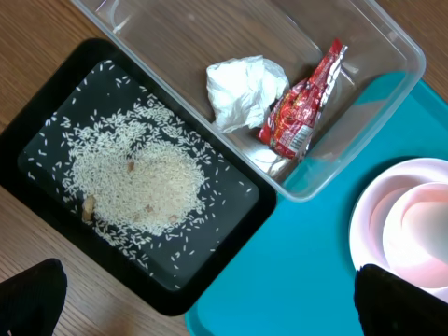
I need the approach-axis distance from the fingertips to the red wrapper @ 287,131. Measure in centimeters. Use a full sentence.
Projected onto the approach axis, the distance from the fingertips to the red wrapper @ 287,131 comes to 24 centimeters.
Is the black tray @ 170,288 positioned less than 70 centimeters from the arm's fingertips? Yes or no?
yes
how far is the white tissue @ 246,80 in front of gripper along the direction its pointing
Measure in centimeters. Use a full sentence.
Along where the gripper points, the separation between its tips and the white tissue @ 246,80 is 25 centimeters.
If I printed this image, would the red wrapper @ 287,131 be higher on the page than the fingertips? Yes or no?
Yes.
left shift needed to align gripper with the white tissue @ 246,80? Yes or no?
no
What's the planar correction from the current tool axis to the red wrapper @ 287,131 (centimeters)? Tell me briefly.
The gripper should go 8 centimeters right and 4 centimeters down.
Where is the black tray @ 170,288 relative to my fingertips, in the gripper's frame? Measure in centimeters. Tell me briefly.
Move 5 centimeters left, 22 centimeters down and 19 centimeters forward.
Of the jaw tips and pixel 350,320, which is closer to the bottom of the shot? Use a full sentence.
Pixel 350,320 is closer to the bottom edge than the jaw tips.
